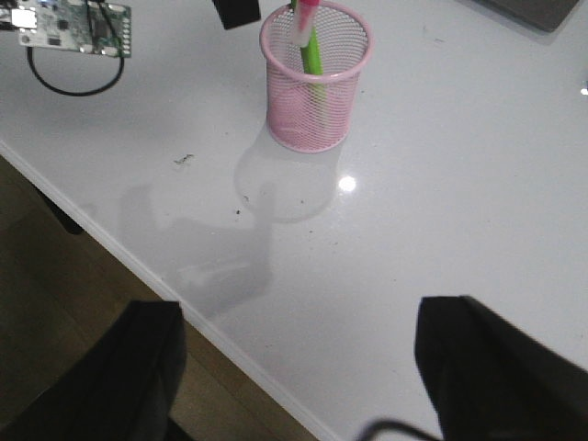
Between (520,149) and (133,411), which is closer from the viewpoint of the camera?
(133,411)

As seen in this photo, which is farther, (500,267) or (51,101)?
(51,101)

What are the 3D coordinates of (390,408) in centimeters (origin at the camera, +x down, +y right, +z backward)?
(14.1, 7.0, -32.4)

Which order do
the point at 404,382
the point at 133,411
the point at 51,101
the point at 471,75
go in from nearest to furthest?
the point at 133,411, the point at 404,382, the point at 51,101, the point at 471,75

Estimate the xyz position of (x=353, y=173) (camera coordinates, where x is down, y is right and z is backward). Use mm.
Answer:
(-34, 57, -415)

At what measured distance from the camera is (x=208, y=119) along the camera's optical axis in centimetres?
43.8

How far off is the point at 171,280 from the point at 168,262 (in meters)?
0.016

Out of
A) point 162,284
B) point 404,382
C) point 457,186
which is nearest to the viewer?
point 404,382

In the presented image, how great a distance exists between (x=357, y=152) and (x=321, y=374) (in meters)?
0.202

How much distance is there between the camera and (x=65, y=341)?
114.0 cm

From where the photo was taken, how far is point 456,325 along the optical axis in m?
0.094

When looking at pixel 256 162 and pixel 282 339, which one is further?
pixel 256 162

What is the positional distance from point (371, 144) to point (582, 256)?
0.662 feet

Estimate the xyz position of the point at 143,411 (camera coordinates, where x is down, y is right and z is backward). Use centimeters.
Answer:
(3.4, -2.5, -7.8)

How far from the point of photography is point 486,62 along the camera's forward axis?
1.594ft

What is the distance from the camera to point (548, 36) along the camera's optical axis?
50.9cm

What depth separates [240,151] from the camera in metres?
0.423

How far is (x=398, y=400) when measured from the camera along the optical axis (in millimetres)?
327

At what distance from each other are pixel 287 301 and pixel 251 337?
3.9 cm

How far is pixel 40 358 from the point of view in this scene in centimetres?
112.1

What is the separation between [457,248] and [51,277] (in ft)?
3.770

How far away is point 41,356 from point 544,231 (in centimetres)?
115.9

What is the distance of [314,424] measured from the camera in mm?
318
